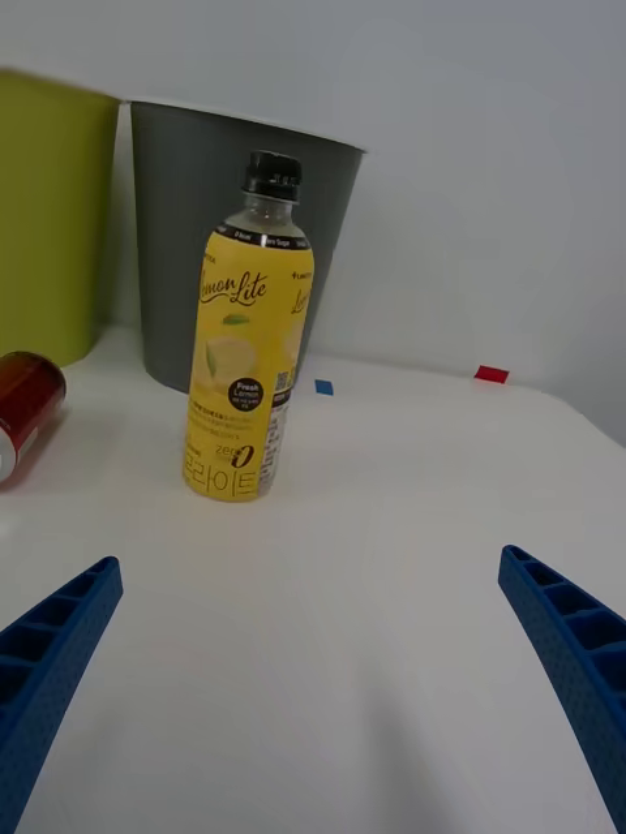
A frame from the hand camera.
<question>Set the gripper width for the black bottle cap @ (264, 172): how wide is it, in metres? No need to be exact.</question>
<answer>Approx. 0.03 m</answer>
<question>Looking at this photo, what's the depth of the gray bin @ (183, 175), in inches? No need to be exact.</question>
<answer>Approx. 15 in</answer>
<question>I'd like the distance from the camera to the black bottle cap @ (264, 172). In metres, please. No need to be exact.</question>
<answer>Approx. 0.26 m</answer>
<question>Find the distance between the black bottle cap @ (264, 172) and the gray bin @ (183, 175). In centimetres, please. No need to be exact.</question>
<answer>Approx. 14 cm</answer>
